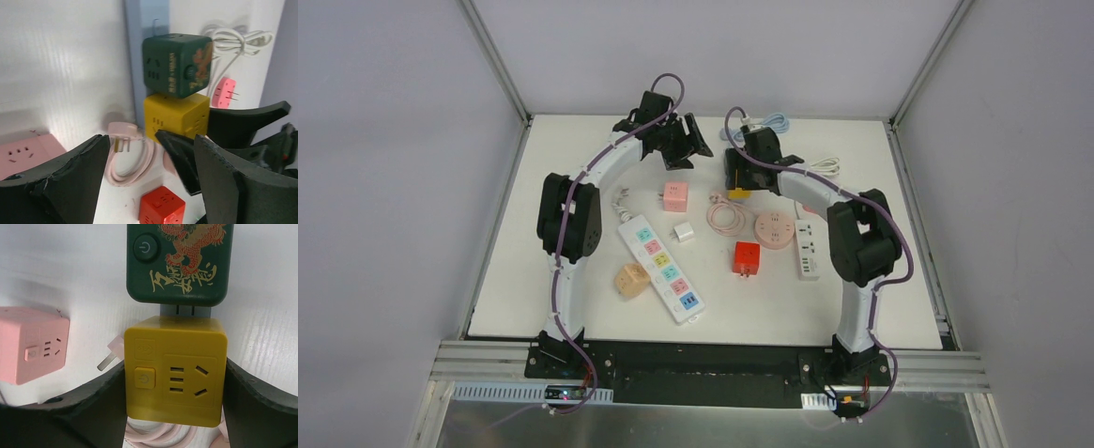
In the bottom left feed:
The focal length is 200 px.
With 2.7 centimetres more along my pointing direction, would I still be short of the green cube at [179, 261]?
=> No
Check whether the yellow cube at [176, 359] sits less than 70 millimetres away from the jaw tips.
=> Yes
